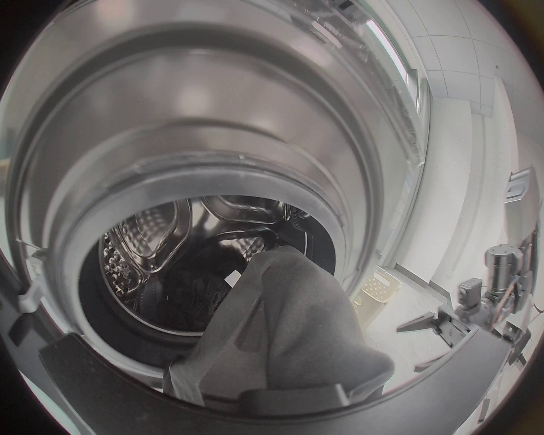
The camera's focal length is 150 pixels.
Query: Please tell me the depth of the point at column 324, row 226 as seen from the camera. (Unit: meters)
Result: The camera is 0.123 meters from the point at column 324, row 226.
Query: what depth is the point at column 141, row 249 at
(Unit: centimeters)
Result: Somewhere near 30.5 centimeters.
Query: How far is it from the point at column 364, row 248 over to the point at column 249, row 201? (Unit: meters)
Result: Best guess: 0.306 meters.
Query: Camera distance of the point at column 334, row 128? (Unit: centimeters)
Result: I'd say 9.3 centimeters.
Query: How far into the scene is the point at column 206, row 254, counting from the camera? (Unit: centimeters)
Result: Close to 35.6 centimeters.
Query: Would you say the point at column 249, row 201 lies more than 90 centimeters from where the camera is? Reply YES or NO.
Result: NO
